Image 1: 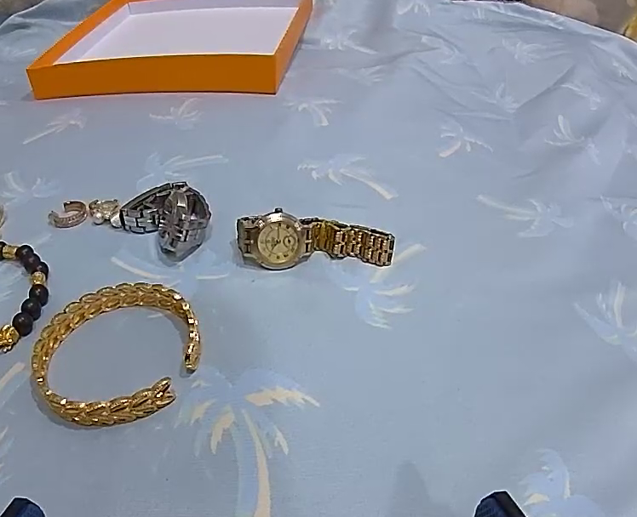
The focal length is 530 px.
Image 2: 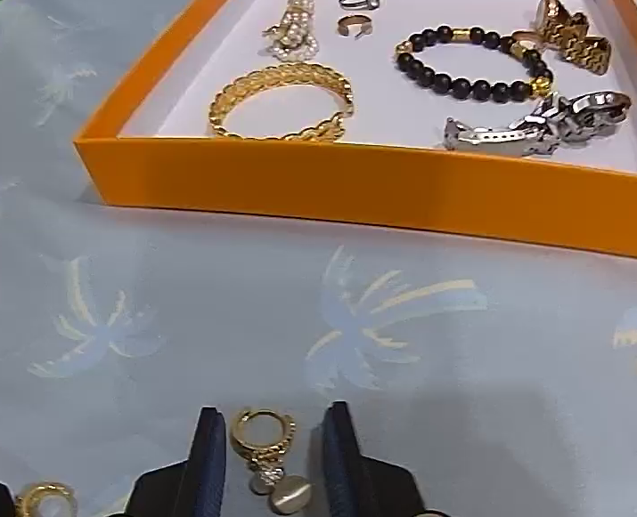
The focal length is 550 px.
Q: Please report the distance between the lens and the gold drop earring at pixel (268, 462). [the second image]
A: 0.122m
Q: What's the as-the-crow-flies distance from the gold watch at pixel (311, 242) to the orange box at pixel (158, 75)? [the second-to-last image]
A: 0.231m
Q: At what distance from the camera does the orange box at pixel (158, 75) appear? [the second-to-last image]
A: 0.366m
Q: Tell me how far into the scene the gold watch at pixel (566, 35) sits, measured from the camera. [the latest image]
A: 0.223m
